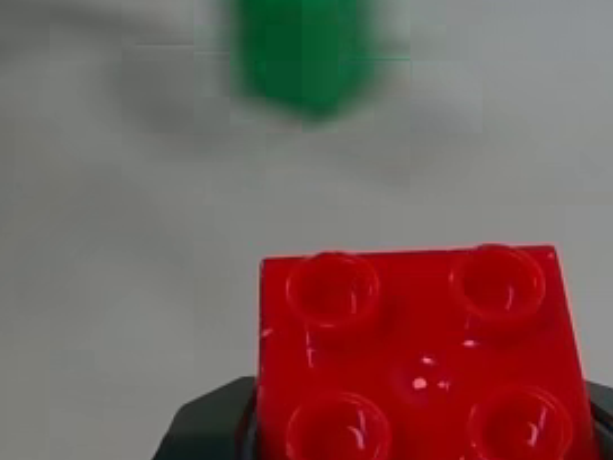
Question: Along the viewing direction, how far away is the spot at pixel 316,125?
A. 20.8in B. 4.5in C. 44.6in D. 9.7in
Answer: D

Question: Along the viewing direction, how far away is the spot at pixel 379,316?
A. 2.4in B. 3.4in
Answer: B

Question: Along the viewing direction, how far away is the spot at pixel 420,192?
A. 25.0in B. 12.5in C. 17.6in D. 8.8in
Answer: D

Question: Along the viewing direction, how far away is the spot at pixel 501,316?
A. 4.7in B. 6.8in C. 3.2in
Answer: C

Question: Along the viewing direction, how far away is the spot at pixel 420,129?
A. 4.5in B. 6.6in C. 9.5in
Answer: C

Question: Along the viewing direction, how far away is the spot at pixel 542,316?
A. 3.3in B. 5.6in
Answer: A

